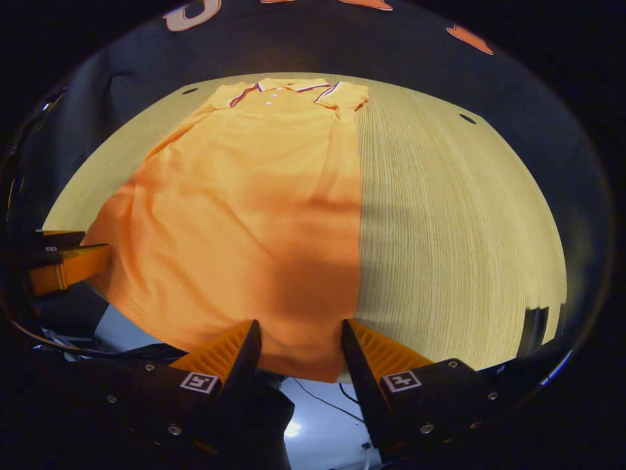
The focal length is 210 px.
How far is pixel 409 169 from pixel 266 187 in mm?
164

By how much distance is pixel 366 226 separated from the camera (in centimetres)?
17.4

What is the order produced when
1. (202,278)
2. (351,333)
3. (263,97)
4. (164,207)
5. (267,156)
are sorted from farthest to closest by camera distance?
(263,97) > (267,156) > (164,207) > (202,278) > (351,333)

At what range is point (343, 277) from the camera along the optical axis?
15.0 centimetres

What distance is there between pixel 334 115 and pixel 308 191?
0.617 ft

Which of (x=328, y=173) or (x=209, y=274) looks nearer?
(x=209, y=274)

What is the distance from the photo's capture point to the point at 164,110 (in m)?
0.346

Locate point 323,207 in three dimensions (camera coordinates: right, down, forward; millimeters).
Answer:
(9, -27, 179)

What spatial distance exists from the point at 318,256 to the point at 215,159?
0.567 feet

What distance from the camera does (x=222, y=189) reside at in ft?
0.604

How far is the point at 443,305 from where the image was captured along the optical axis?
13.9 centimetres

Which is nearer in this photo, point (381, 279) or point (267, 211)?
point (381, 279)

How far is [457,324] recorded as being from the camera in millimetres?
130

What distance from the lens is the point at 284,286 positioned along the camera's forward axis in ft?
0.474

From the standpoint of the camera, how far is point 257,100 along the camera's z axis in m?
0.304

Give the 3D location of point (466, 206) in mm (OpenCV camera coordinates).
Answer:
(178, -38, 191)

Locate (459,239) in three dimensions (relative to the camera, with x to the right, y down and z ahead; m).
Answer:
(0.145, 0.004, 0.170)

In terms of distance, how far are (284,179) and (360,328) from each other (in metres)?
0.161

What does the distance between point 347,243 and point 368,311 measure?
2.40 inches

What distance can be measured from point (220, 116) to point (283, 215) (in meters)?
0.253

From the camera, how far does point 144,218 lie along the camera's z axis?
162 mm

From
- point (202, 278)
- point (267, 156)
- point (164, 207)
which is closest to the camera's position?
point (202, 278)

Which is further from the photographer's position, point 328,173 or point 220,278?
point 328,173
